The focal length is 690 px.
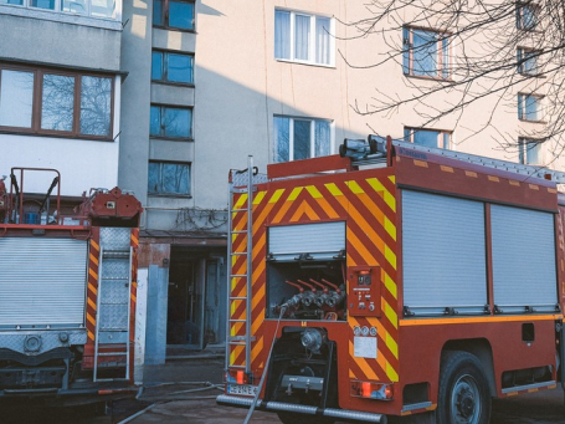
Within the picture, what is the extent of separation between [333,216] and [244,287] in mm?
1499

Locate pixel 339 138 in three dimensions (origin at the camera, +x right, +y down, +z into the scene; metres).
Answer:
(1.66, -2.13, 20.08)

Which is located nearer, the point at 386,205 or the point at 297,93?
the point at 386,205

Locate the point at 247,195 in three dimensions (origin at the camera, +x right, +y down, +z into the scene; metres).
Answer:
(-0.41, -0.19, 8.24)

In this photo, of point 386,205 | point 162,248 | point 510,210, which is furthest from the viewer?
point 162,248

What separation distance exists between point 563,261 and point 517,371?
5.90ft

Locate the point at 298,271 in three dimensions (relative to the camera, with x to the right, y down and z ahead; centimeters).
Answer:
(19, 70, 805)

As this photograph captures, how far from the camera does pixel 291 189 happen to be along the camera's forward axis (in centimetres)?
788

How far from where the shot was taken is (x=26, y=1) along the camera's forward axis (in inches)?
638

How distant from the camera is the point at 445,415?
7.02m

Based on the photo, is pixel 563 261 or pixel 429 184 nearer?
pixel 429 184

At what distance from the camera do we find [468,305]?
769cm

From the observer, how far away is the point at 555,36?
6934mm

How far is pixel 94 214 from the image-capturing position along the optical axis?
9.67m

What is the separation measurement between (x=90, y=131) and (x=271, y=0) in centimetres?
677

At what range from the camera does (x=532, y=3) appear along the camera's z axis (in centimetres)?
633

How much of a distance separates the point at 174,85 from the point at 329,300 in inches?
491

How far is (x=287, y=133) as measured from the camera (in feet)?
64.5

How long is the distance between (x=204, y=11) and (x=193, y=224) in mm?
5884

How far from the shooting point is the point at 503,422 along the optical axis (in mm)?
9253

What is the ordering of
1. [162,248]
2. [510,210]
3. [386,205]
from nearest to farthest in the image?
[386,205], [510,210], [162,248]

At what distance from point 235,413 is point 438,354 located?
4.18 meters

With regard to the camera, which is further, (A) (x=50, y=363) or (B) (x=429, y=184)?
(A) (x=50, y=363)
